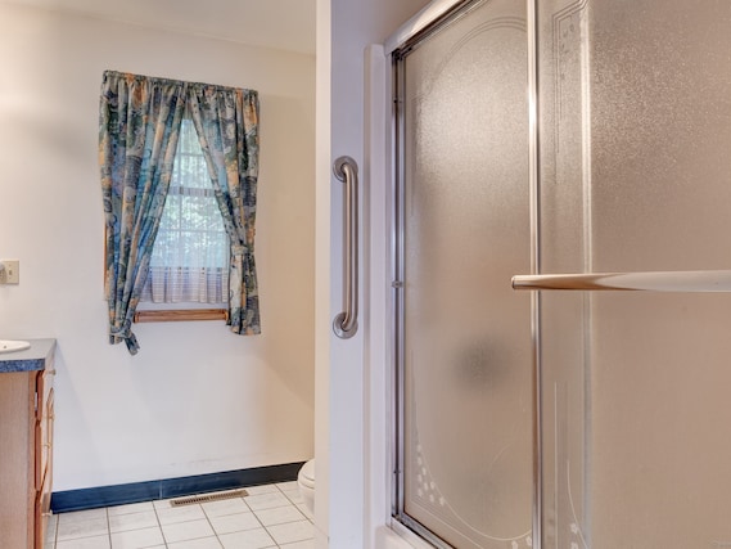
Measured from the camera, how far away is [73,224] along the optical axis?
2.77 metres

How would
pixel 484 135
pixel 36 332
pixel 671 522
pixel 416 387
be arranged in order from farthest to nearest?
pixel 36 332, pixel 416 387, pixel 484 135, pixel 671 522

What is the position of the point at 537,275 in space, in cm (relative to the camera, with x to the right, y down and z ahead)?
(35, 0, 112)

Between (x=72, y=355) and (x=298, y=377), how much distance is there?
1.19 metres

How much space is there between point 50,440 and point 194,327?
0.85m

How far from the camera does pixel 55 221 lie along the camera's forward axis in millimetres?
2746

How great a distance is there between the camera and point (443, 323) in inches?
58.1

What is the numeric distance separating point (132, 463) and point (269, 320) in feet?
3.33

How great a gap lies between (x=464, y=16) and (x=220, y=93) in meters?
1.94

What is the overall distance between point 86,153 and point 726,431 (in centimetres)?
292

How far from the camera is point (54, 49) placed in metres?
2.76

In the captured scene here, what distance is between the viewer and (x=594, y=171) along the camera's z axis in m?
1.04

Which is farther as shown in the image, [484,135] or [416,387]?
[416,387]

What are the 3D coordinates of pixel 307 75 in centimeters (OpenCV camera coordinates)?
(-34, -119, 327)

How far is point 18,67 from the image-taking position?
2.70 m

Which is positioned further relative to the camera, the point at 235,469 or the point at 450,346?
the point at 235,469

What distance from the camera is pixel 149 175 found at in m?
2.84

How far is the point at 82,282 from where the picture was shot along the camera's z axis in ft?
9.15

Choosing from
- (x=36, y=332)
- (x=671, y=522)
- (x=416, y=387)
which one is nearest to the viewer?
(x=671, y=522)

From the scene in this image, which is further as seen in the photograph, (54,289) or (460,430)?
(54,289)

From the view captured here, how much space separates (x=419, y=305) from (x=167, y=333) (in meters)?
1.85

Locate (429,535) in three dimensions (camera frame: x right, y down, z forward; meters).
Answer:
(0.18, 0.71, 1.50)

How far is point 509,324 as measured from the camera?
1.25m
